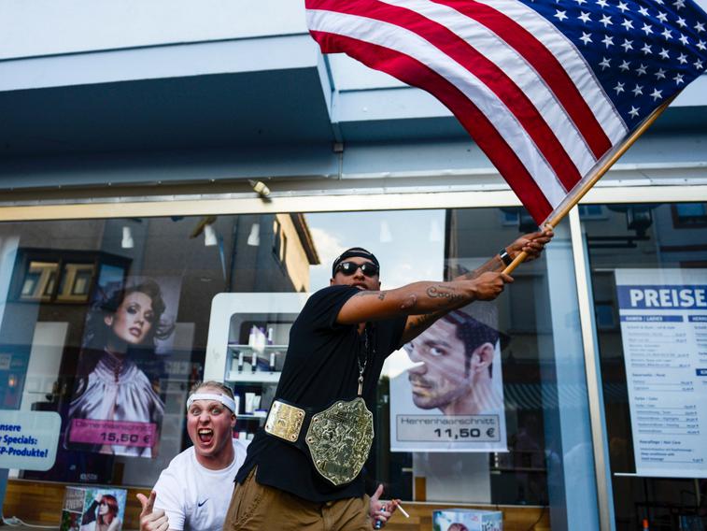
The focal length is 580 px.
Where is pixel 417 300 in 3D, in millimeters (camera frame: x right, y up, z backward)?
(245, -136, -2250)

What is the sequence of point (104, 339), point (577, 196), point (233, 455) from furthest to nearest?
point (104, 339), point (233, 455), point (577, 196)

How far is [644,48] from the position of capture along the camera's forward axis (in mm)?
2677

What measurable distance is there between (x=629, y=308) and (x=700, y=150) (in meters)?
1.34

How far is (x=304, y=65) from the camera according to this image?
400 cm

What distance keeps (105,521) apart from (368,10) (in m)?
4.46

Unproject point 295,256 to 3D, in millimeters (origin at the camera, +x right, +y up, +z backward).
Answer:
(-504, 77, -4994)

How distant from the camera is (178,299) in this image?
5.71m

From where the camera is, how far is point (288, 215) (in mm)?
4933

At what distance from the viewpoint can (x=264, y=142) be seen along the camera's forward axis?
4.95 meters

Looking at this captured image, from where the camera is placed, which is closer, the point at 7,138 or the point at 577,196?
the point at 577,196

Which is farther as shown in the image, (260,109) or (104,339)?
(104,339)

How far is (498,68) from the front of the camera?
2747 mm

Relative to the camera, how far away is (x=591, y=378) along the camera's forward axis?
4.11 metres

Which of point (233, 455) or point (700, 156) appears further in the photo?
point (700, 156)

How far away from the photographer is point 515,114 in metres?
2.72

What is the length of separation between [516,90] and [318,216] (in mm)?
2503

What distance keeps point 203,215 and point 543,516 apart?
3679 mm

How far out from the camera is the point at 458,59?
2.77 m

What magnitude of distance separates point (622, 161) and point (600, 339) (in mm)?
1403

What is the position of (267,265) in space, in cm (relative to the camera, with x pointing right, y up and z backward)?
(-77, 0, -512)

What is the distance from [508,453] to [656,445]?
114 centimetres

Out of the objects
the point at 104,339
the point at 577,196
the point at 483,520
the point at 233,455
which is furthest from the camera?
the point at 104,339
